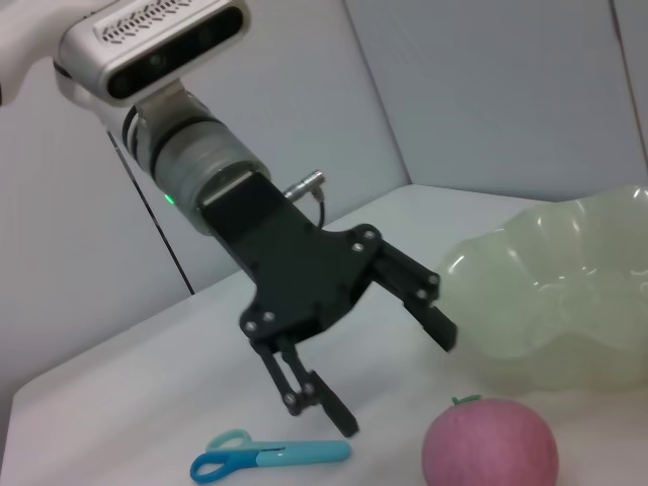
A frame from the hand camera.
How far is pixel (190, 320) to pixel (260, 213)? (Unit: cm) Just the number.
44.0
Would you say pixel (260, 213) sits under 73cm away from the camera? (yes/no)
Yes
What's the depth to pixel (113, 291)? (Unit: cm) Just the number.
80.1
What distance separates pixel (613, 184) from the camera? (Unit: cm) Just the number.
58.6
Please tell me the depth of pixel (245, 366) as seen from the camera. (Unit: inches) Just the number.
22.5
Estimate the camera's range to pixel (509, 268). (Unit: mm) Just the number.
491
